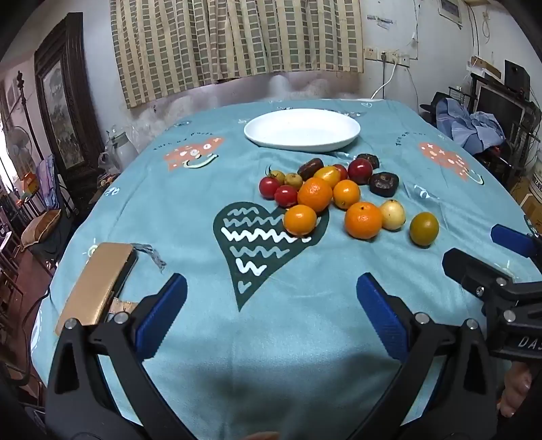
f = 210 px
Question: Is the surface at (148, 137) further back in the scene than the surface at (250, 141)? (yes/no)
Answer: yes

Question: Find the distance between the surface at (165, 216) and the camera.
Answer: 28.3 cm

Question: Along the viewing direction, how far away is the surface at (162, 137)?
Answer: 56.0 cm

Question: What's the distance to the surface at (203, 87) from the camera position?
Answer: 104.8 cm

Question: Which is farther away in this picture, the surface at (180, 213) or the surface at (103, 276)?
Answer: the surface at (180, 213)

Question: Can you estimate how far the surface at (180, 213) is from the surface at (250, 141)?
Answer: 21.5 cm

